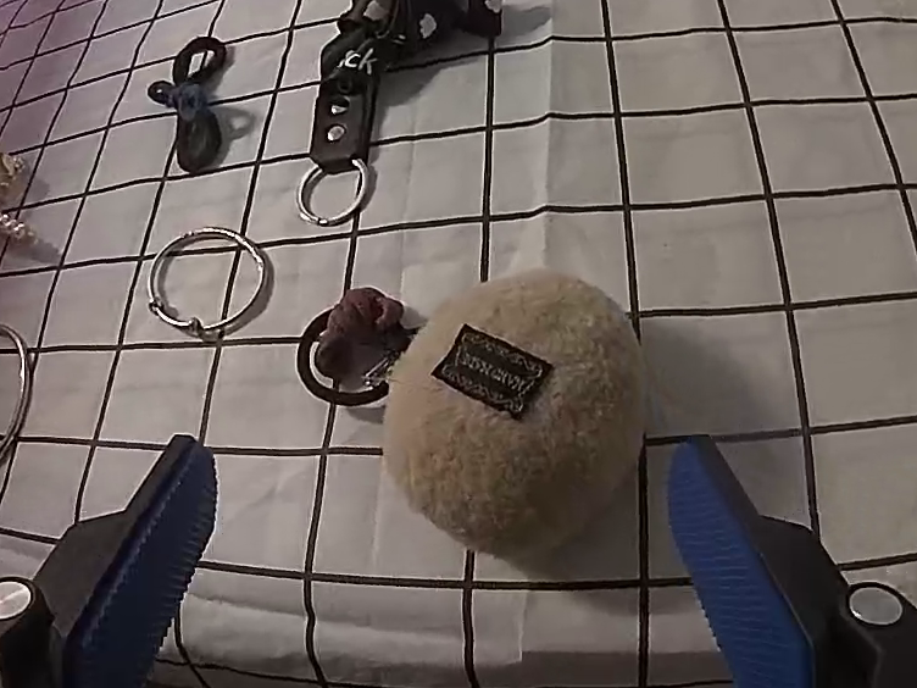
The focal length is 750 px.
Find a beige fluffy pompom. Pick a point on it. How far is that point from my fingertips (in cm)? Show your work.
Where the fingertips would meet: pixel (449, 481), depth: about 12.9 cm
Beige fluffy pompom: pixel (512, 425), depth: about 17.0 cm
Ahead = object depth - fingertip depth = 17.0 - 12.9 = 4.1 cm
Right of the fingertips: about 1.5 cm
Down from the fingertips: about -0.2 cm
Total distance = sqrt(ahead^2 + right^2 + down^2) = sqrt(4.1^2 + 1.5^2 + (-0.2)^2) = 4.4 cm
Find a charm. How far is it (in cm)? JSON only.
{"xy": [351, 342], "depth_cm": 23.0}
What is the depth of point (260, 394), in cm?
24.2
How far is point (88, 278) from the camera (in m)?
0.291
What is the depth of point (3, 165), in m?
0.324
